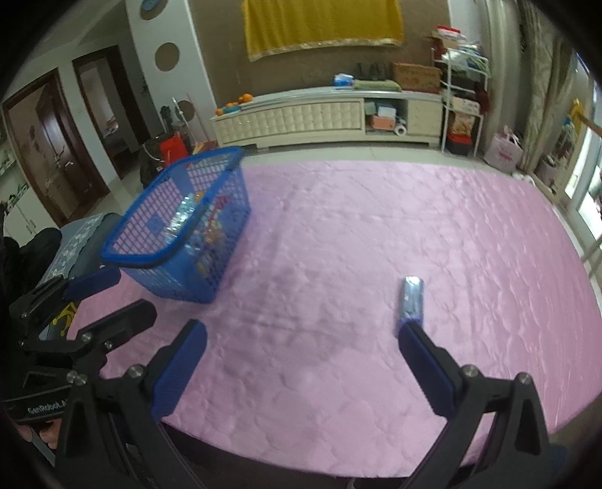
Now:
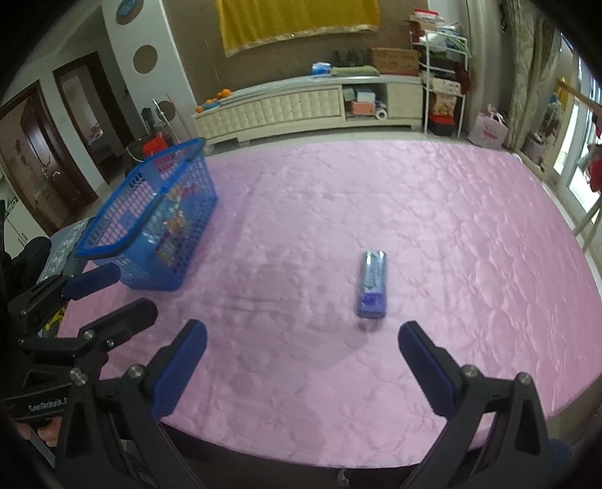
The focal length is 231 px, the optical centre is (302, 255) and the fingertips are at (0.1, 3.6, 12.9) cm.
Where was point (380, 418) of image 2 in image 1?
[413, 431]
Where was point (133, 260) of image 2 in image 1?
[170, 271]
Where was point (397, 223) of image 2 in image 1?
[429, 251]
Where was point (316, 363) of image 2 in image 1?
[356, 382]
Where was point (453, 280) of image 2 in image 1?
[478, 308]
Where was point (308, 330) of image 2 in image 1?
[351, 351]
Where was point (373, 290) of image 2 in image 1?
[413, 315]
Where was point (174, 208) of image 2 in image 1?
[212, 219]
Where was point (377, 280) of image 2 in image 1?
[416, 306]
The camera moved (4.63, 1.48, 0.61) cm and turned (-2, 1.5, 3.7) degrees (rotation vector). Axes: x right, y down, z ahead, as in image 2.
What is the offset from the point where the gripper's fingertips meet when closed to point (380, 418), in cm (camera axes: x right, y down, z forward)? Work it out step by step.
Match in image 1: (413, 431)
Lens distortion: too large to triangulate
Depth ≈ 16.1 cm
Right of the camera ≈ 7.0 cm
Down from the camera ≈ 14.6 cm
From the fingertips = (right, down, depth) − fingertips = (7.0, 14.6, 16.1) − (0.1, 3.6, 12.9) = (6.9, 11.0, 3.2) cm
Between the fingers? no
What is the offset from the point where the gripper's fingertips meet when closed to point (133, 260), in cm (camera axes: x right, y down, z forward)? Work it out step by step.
Match in image 1: (170, 271)
Lens distortion: too large to triangulate
Depth ≈ 22.2 cm
Right of the camera ≈ -20.2 cm
Down from the camera ≈ 0.5 cm
From the fingertips = (right, down, depth) − fingertips = (-20.2, 0.5, 22.2) − (0.1, 3.6, 12.9) = (-20.3, -3.1, 9.3) cm
Between the fingers? no
